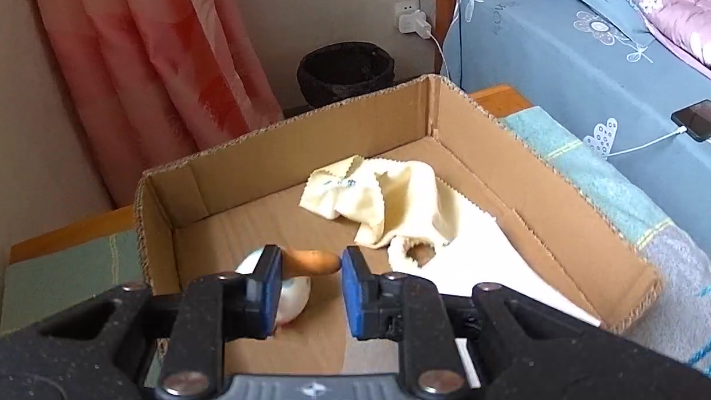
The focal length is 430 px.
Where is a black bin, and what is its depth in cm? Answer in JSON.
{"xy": [347, 69], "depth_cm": 121.6}
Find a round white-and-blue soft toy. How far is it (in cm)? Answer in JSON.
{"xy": [291, 303], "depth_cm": 23.2}
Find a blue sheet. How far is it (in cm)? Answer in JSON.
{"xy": [551, 52], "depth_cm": 77.2}
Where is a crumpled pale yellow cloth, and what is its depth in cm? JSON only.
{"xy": [393, 198], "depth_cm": 29.2}
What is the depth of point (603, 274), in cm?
21.4
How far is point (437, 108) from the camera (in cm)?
36.4
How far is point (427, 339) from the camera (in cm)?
7.3
